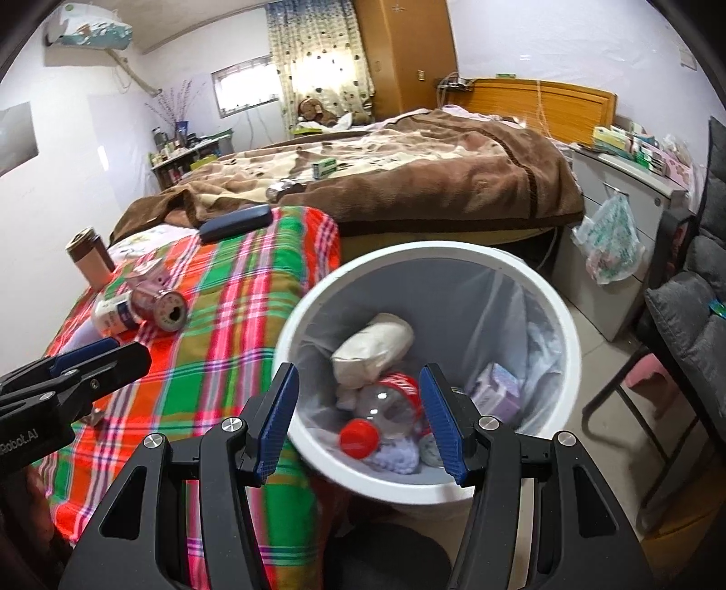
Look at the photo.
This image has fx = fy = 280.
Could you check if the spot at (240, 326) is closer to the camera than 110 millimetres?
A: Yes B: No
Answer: B: No
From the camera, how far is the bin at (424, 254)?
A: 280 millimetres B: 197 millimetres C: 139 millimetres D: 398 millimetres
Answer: A: 280 millimetres
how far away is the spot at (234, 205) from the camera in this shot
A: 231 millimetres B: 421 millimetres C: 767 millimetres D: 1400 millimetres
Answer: C: 767 millimetres
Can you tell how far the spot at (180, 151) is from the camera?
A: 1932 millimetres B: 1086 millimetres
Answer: A: 1932 millimetres
